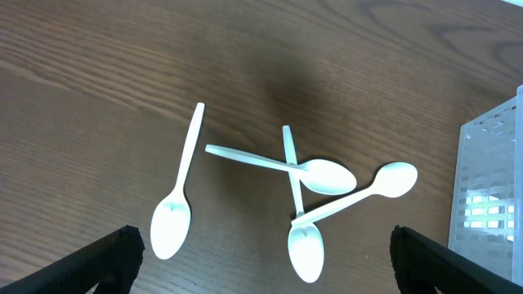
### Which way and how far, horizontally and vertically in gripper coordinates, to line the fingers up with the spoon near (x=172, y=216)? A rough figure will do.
Left by 9cm and down by 11cm.

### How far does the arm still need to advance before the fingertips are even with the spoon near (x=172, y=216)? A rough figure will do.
14cm.

